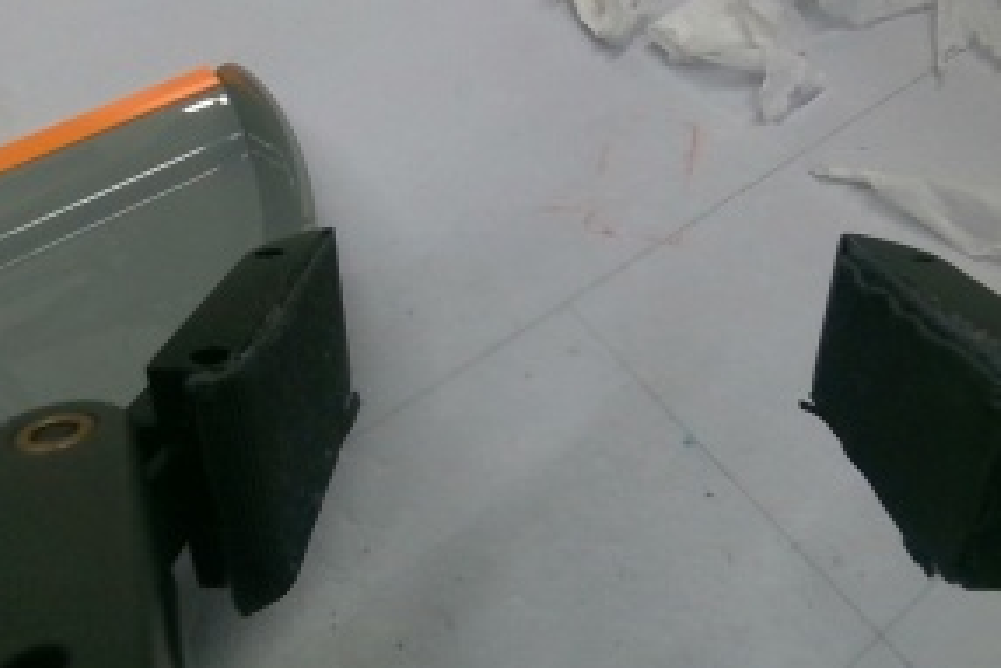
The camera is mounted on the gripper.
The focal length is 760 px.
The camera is 14.6cm above the work surface.
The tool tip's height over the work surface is 5.5cm.
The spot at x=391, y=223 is 0.0cm above the work surface.
